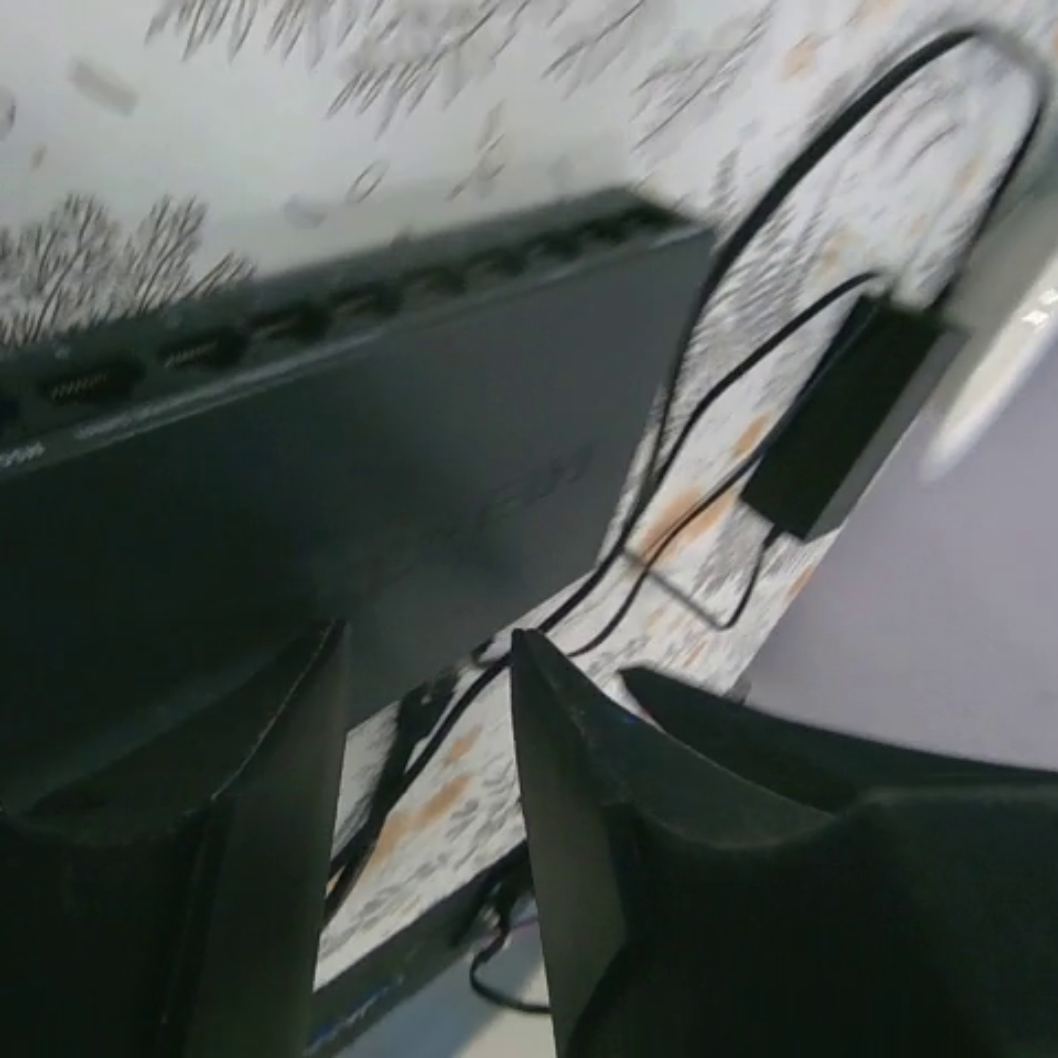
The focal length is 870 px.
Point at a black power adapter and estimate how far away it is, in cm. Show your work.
Pixel: (889, 353)
Edge pixels: (779, 527), (916, 312)
Span in the image = √((916 − 779)² + (527 − 312)²) = 255 px
Actual span ≈ 10.5 cm
Distance from the camera = focal length × actual span ÷ span in the image = 870 × 10.5 ÷ 255 = 35.8 cm
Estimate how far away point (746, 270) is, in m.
0.26
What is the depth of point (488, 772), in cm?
37.9
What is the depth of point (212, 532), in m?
0.12
